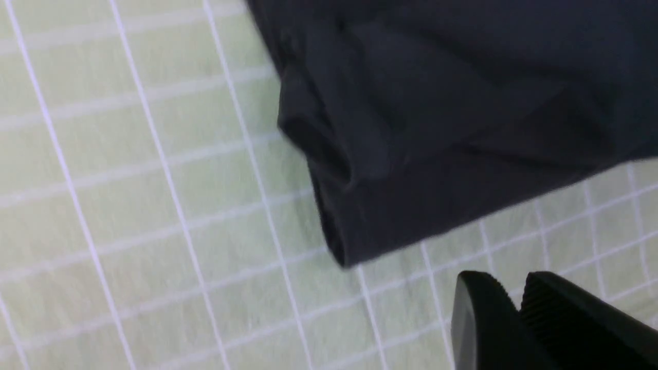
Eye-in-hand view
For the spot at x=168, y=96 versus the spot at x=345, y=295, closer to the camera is the spot at x=168, y=96.
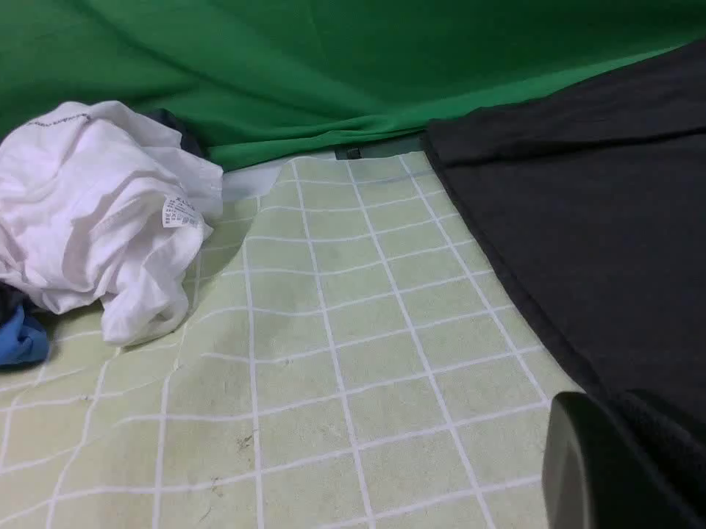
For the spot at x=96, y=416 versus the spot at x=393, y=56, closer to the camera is the spot at x=96, y=416.
